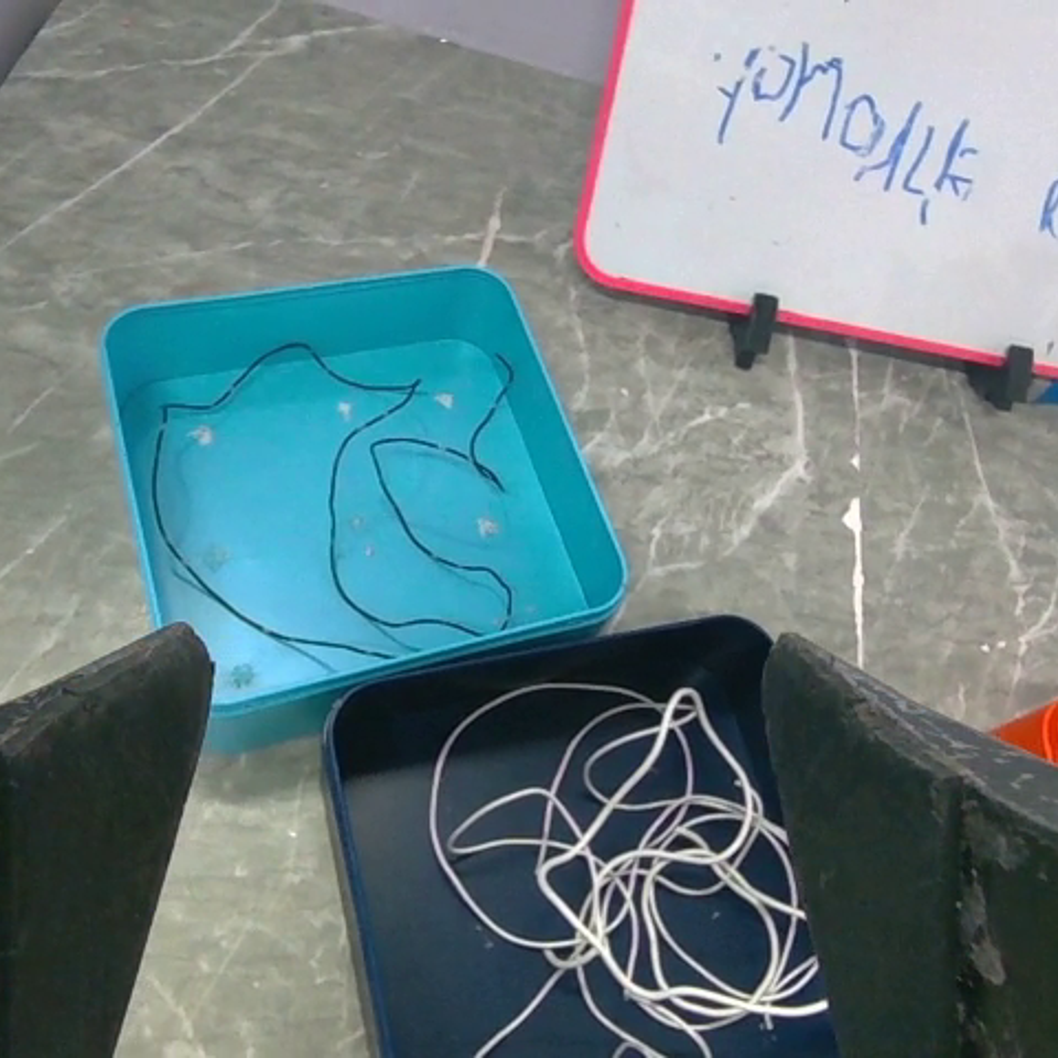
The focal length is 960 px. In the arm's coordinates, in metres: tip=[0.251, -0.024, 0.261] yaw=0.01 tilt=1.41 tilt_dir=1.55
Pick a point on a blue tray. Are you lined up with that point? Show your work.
Blue tray: pixel (424, 948)
Spot straight below the gripper: (360, 897)
Gap right in the picture ~ 0.026 m
Gap up in the picture ~ -0.018 m
Picture right, in the arm's axes = (cos(yaw), sin(yaw)) = (cos(0.01), sin(0.01)) = (1.000, 0.010)
Picture up, in the arm's axes = (-sin(yaw), cos(yaw)) = (-0.010, 1.000)
Move = gap right * picture right + gap up * picture up = 0.026 * (1.000, 0.010) + (-0.018) * (-0.010, 1.000) = (0.026, -0.018) m
Target = tip + move = (0.251, -0.024) + (0.026, -0.018) = (0.277, -0.042) m
Length of the move = sqrt(0.026**2 + (-0.018)**2) = 0.032 m
Lined up (within 0.02 m)? 0.032 >= 0.02, so no
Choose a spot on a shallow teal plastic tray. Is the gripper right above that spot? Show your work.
Shallow teal plastic tray: pixel (378, 541)
Spot straight below the gripper: (360, 897)
Gap right in the picture ~ -0.006 m
Gap up in the picture ~ 0.153 m
Picture right, in the arm's axes = (cos(yaw), sin(yaw)) = (cos(0.01), sin(0.01)) = (1.000, 0.010)
Picture up, in the arm's axes = (-sin(yaw), cos(yaw)) = (-0.010, 1.000)
Move = gap right * picture right + gap up * picture up = -0.006 * (1.000, 0.010) + 0.153 * (-0.010, 1.000) = (-0.008, 0.153) m
Target = tip + move = (0.251, -0.024) + (-0.008, 0.153) = (0.243, 0.129) m
Length of the move = sqrt((-0.008)**2 + 0.153**2) = 0.153 m
Lined up (within 0.02 m)? 0.153 >= 0.02, so no
